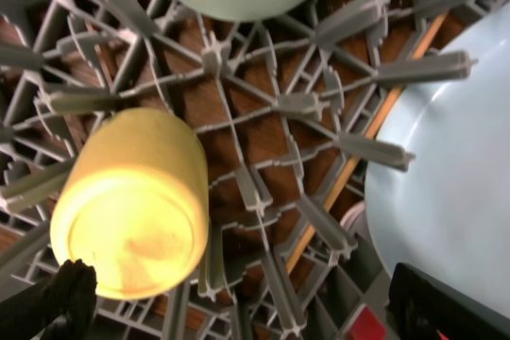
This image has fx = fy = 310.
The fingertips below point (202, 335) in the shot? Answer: no
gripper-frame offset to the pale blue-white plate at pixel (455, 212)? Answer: right: 11.8 cm, down: 2.2 cm, forward: 7.0 cm
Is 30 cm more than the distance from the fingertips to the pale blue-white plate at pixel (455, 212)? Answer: yes
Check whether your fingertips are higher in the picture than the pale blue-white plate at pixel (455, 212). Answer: no
